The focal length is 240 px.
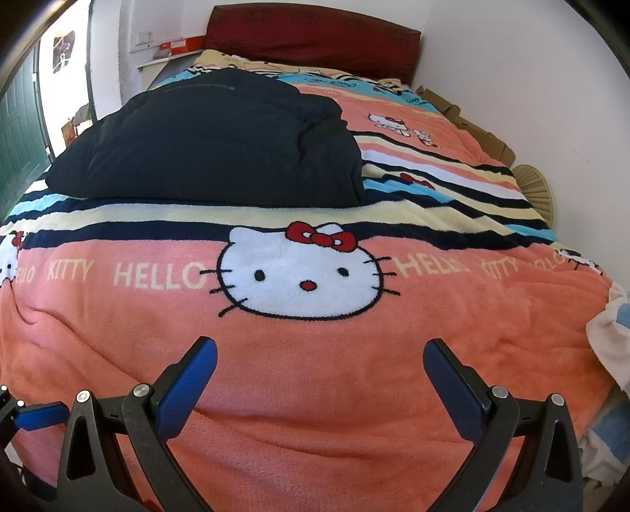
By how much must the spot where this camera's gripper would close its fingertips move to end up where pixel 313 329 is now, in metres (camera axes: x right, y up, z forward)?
(-0.007, -0.011, 0.055)

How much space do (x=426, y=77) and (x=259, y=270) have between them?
1.712 metres

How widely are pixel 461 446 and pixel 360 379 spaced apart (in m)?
0.103

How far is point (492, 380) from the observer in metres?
0.172

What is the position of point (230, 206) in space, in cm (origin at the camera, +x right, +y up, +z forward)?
(-11.3, 7.9, 28.4)

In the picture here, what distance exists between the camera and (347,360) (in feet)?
0.569

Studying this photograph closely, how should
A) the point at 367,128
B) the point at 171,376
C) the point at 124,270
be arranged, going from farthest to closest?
the point at 367,128
the point at 124,270
the point at 171,376

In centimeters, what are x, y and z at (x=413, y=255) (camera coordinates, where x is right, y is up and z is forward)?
(9.7, 1.4, 24.1)

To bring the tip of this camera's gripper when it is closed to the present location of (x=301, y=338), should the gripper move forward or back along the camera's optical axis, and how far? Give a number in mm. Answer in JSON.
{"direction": "forward", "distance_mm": 49}

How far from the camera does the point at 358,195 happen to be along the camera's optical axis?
0.299 metres

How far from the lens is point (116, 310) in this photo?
0.526ft

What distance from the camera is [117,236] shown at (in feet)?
0.679

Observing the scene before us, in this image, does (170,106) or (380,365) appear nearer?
(380,365)

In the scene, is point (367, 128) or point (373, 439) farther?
point (367, 128)

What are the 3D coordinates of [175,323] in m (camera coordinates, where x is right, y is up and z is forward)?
(-0.118, -0.045, 0.169)

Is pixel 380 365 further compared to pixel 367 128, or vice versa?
pixel 367 128

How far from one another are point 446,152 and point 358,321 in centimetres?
70.1

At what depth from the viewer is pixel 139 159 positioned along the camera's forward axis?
0.219 m

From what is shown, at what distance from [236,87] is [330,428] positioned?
420mm

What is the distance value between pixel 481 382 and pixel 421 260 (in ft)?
0.603

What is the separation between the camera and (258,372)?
15.9 cm

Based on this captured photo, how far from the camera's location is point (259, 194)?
11.00 inches

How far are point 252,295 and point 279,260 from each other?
44 millimetres

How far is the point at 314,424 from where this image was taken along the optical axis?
144 millimetres

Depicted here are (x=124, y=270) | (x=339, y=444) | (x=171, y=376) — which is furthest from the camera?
(x=124, y=270)

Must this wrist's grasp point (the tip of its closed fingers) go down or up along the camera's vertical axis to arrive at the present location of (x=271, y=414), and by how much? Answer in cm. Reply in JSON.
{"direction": "down", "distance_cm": 6.3}

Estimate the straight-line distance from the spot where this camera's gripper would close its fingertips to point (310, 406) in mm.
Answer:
64
